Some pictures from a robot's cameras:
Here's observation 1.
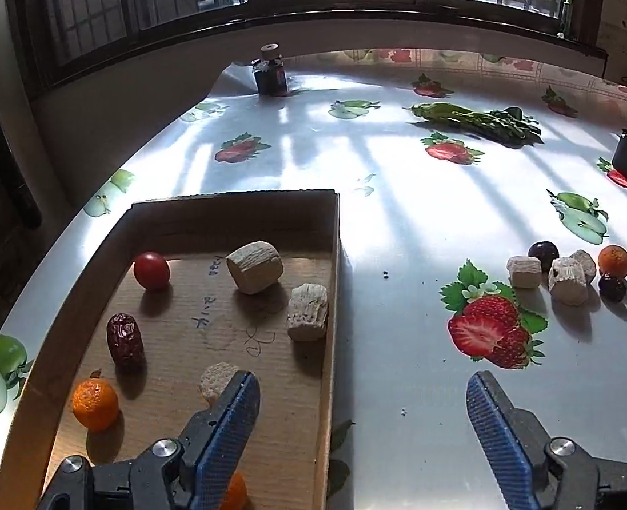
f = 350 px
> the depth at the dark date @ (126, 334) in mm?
209 millimeters
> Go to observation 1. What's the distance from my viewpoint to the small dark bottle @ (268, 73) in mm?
595 millimeters
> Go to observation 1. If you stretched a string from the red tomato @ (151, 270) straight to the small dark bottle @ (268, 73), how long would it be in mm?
490 millimeters
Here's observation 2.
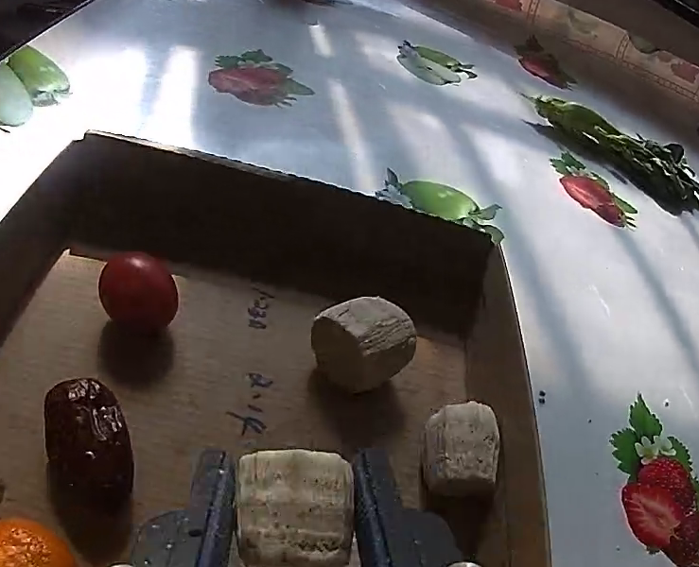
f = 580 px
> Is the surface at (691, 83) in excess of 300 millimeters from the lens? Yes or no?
Yes
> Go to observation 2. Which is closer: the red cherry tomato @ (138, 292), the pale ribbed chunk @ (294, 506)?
The pale ribbed chunk
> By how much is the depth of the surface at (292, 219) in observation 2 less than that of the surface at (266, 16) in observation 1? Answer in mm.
867 millimeters
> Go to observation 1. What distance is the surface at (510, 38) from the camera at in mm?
969 millimeters
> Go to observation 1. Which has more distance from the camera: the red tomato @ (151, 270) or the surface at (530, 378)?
The red tomato @ (151, 270)
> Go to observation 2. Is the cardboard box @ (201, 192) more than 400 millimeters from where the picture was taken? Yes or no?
No
